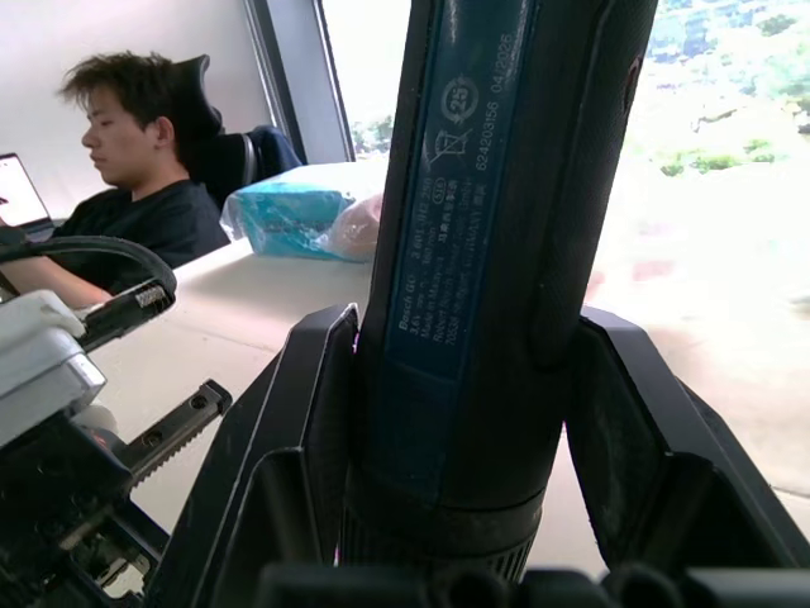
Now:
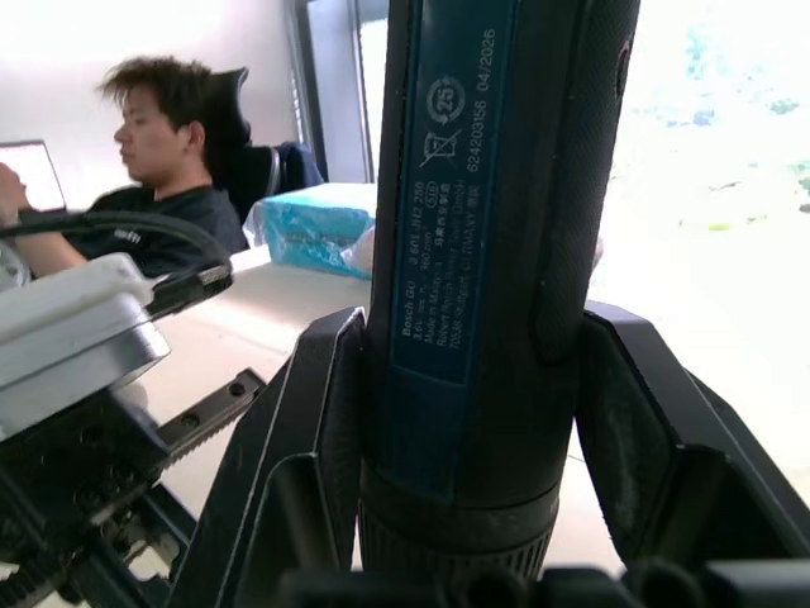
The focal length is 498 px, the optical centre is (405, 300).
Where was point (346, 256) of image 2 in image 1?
[322, 241]
